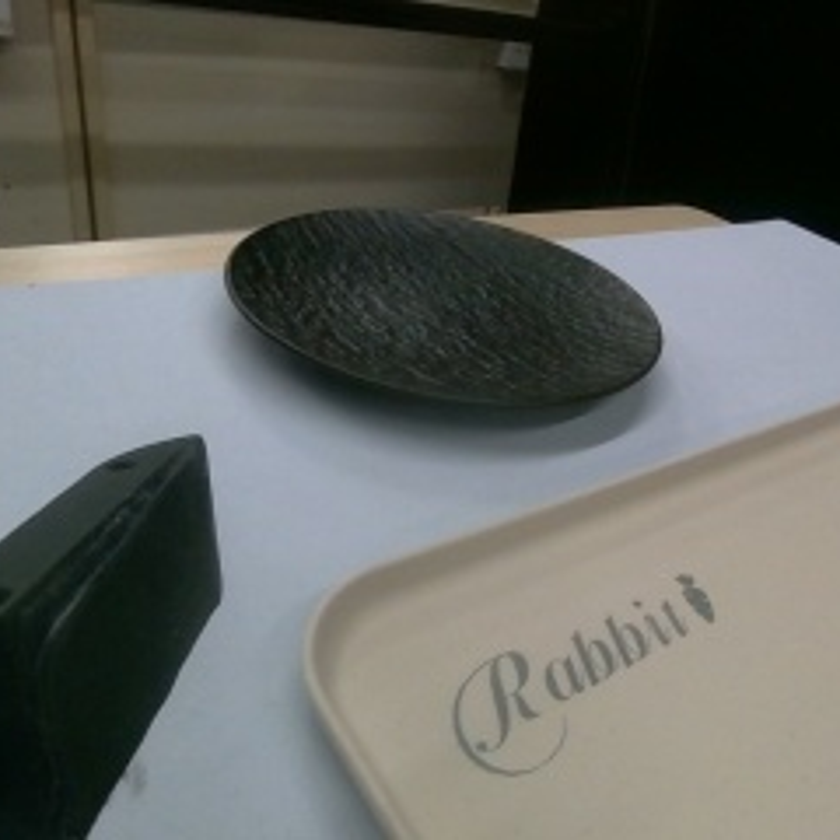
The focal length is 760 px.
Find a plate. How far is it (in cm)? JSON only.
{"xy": [442, 306], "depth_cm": 38.4}
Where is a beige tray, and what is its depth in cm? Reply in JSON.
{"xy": [764, 726], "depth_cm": 20.7}
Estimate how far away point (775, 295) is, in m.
0.51
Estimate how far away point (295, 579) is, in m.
0.23
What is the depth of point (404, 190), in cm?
180.2
